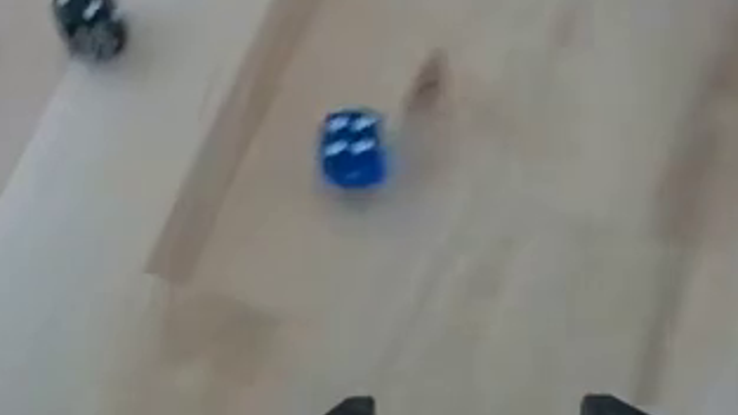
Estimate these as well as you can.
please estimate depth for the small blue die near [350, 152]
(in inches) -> 6.8 in
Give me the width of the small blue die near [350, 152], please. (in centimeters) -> 1.5 cm
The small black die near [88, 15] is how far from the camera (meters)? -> 0.187 m
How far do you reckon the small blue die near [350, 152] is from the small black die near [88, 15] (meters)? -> 0.077 m
